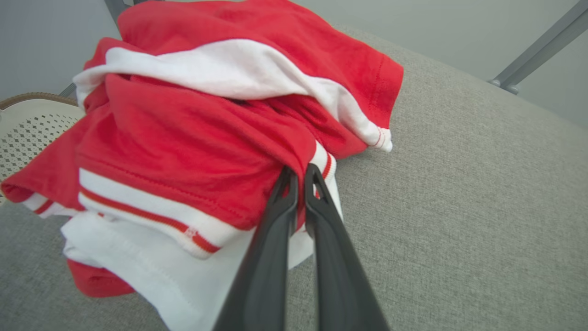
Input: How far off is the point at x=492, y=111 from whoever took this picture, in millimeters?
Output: 263 mm
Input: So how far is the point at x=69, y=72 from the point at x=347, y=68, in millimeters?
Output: 638 mm
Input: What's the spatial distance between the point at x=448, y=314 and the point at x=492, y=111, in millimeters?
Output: 243 mm
